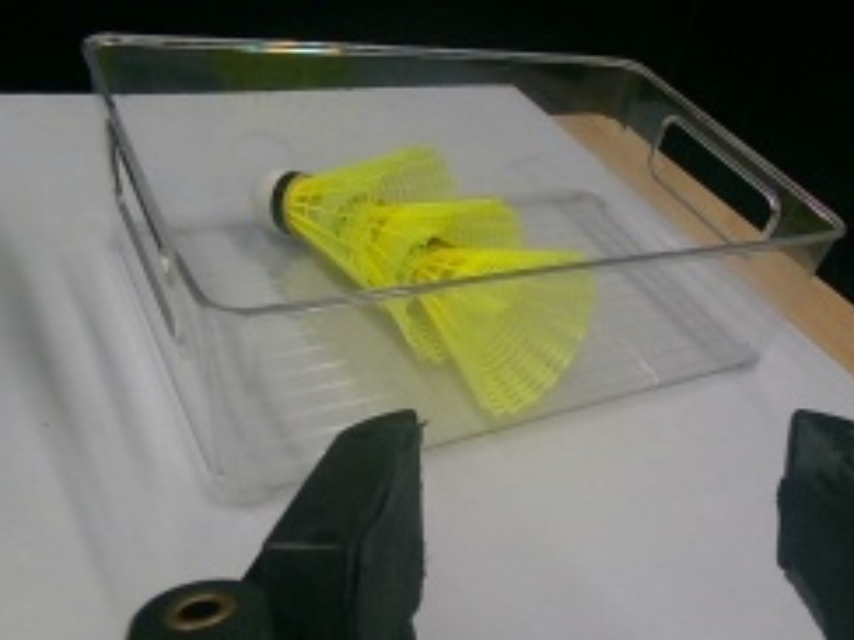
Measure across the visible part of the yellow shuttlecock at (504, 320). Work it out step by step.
True span ≈ 6.2 cm
Endpoints: (504, 250), (504, 414)
Apparent span = 414 - 250 = 164 px
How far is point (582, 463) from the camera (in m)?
0.291
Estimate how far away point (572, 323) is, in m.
0.261
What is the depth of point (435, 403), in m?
0.259
